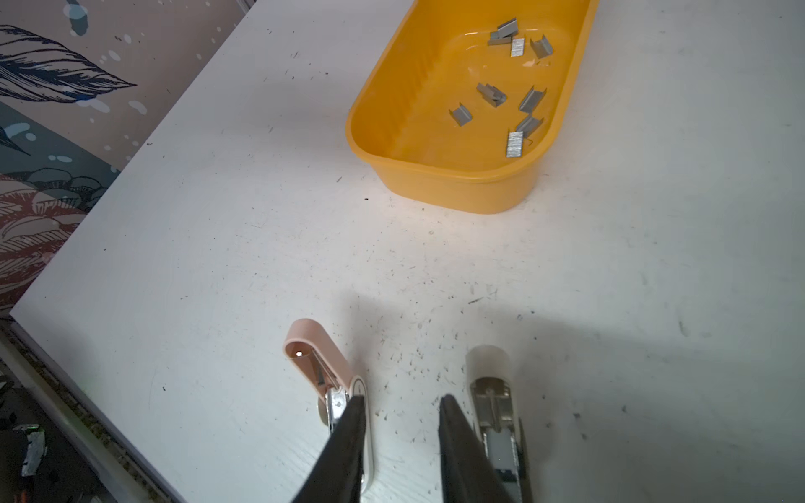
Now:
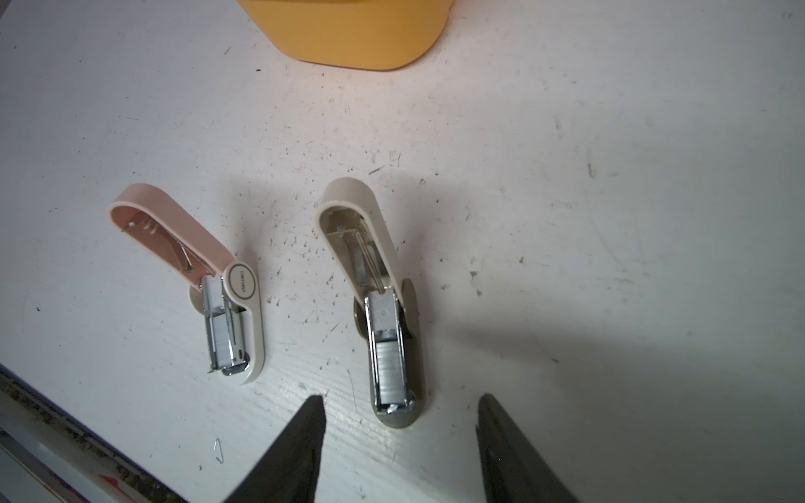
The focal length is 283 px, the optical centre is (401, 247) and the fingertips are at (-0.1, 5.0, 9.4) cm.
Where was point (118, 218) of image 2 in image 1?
[289, 348]
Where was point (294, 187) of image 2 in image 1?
[399, 306]
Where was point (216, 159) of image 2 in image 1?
[329, 272]
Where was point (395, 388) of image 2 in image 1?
out of view
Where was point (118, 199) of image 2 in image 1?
[291, 335]
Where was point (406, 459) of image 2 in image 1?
out of view
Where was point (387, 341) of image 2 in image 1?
[505, 481]
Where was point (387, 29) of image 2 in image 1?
[494, 196]
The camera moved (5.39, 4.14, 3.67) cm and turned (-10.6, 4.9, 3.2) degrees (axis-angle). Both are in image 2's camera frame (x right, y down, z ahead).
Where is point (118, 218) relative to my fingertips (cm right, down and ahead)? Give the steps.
In image 1: (289, 348)
Lens distortion: small
With the camera's turn undone = (289, 348) rotated by (10.6, -4.9, -3.2) degrees = (271, 301)
Parallax in x = 271 − 118 = 153 px
Pixels from centre = 271 − 401 = -130 px
Depth = (focal length × move right − pixels from centre × move ahead) / parallax = (283 × 5.39 − (-130) × 3.67) / 153 = (1525.37 − (-477.1)) / 153 = 2002.47 / 153 = 13.1 cm
Right of the camera = (x − centre x) × depth / focal length = (118 − 401) × 13.1 / 283 = -13.1 cm
Down from the camera = (y − centre y) × depth / focal length = (218 − 247) × 13.1 / 283 = -1.3 cm
Offset = (right, down, depth) − fingertips = (-13.1, -1.3, 13.1) − (-0.1, 5.0, 9.4) = (-13.0, -6.3, 3.7) cm
Between the fingers? no
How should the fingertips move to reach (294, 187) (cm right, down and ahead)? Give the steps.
In image 1: (399, 306)
Lens distortion: small
With the camera's turn undone = (399, 306) rotated by (10.6, -4.9, -3.2) degrees = (377, 254)
Parallax in x = 377 − 294 = 83 px
Pixels from centre = 377 − 401 = -24 px
Depth = (focal length × move right − pixels from centre × move ahead) / parallax = (283 × 5.39 − (-24) × 3.67) / 83 = (1525.37 − (-88.08)) / 83 = 1613.45 / 83 = 19.4 cm
Right of the camera ≈ -7.4 cm
Down from the camera ≈ -3.9 cm
Offset = (right, down, depth) − fingertips = (-7.4, -3.9, 19.4) − (-0.1, 5.0, 9.4) = (-7.3, -8.9, 10.0) cm
Between the fingers? no
